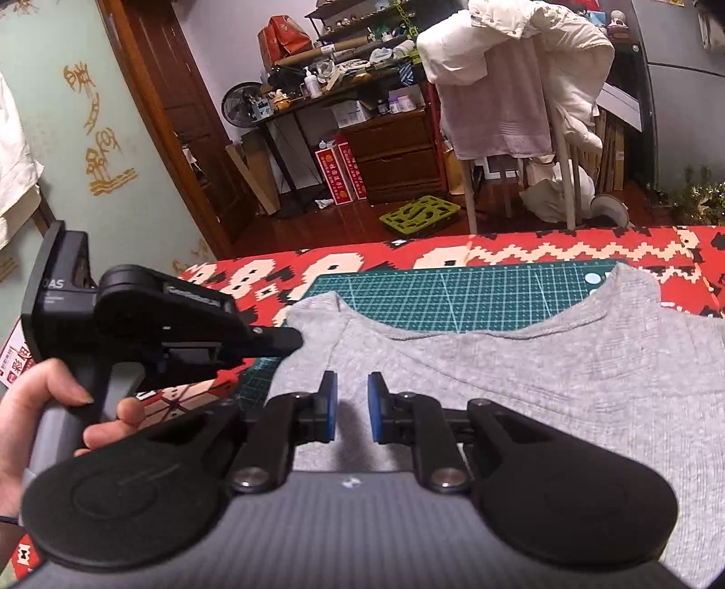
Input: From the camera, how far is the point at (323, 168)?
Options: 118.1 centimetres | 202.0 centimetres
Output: 202.0 centimetres
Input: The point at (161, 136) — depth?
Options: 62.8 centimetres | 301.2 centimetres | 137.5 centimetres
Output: 137.5 centimetres
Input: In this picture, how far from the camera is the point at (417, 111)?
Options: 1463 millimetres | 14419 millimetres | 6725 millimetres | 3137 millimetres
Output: 1463 millimetres
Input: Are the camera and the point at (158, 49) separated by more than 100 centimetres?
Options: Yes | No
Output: Yes
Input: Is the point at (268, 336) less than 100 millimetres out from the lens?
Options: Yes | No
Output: No
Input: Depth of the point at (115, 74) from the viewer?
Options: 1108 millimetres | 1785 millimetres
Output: 1108 millimetres
